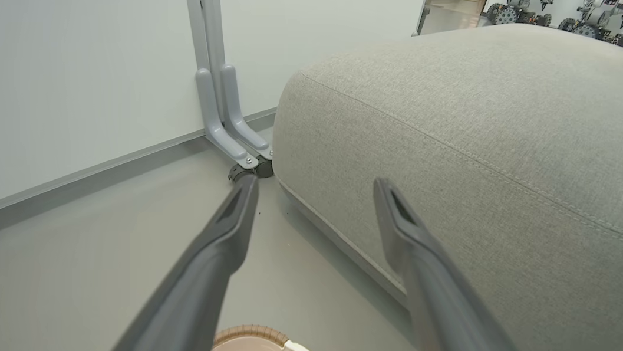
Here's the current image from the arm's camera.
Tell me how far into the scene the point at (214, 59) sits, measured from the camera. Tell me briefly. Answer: The depth at the point at (214, 59) is 27.1 inches.
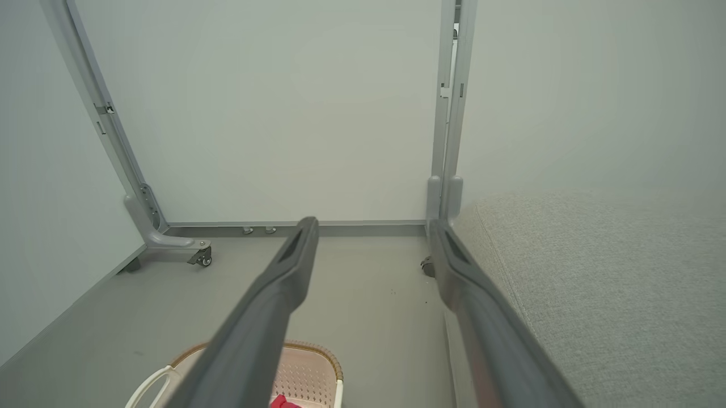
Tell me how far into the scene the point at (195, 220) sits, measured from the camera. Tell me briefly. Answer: The depth at the point at (195, 220) is 38.6 inches.
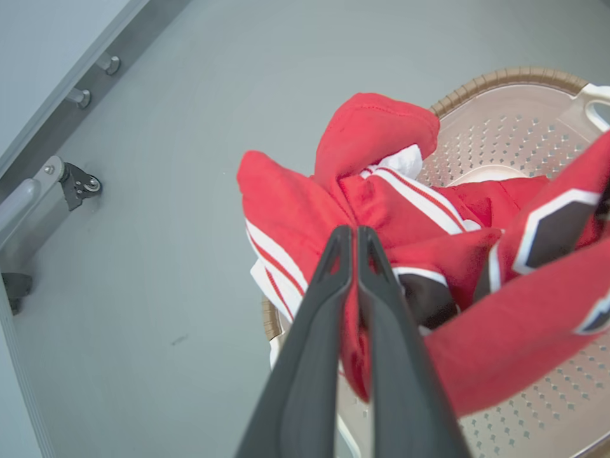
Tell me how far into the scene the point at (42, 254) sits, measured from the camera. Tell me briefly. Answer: The depth at the point at (42, 254) is 24.8 inches.
